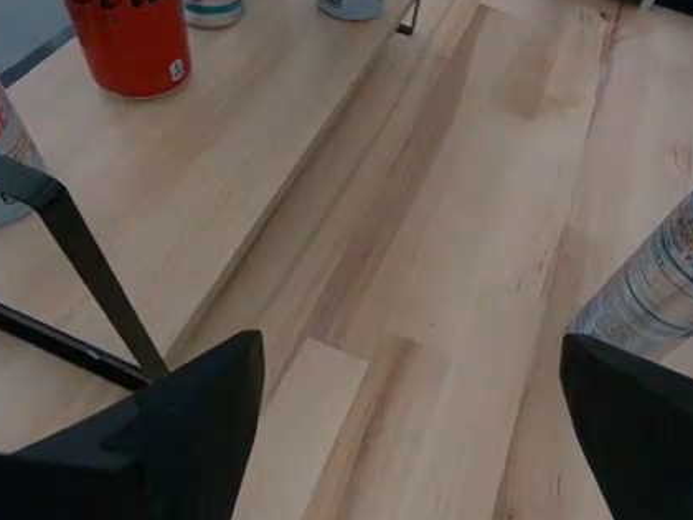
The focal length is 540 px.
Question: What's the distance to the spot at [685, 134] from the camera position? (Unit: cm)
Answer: Around 46.7 cm

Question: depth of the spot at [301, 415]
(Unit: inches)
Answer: Around 12.0 in

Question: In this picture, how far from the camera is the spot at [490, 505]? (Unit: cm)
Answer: Around 28.5 cm

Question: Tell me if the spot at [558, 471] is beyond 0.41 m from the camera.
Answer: No

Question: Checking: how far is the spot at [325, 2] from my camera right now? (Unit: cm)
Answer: Around 43.3 cm

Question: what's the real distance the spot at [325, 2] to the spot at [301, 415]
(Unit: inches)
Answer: Around 12.7 in

